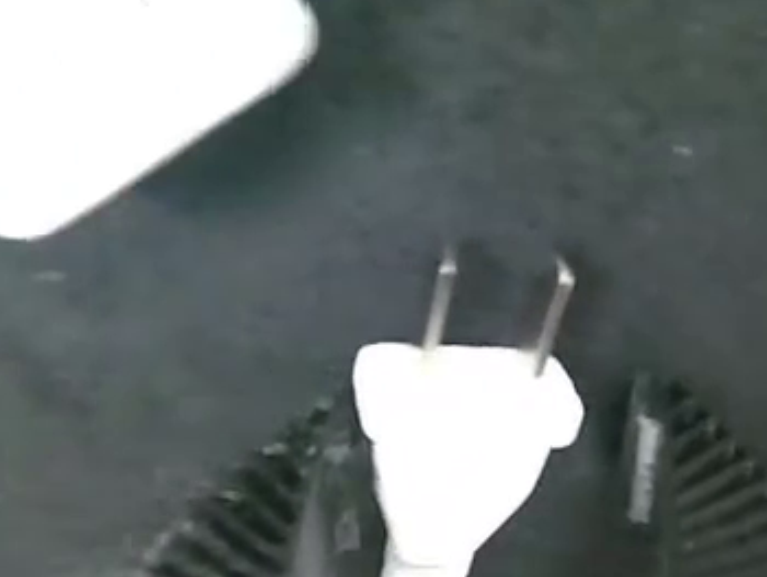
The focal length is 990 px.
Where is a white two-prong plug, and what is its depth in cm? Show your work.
Location: (465, 424)
Endpoints: (374, 457), (568, 443)
Size in pixels = √((568 − 374)² + (457 − 443)²) = 195 px
Real size ≈ 2.3 cm
Distance from the camera = focal length × real size ÷ size in pixels = 990 × 2.3 ÷ 195 = 11.7 cm
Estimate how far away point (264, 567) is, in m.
0.096
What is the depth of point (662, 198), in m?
0.109
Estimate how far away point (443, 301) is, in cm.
11.1
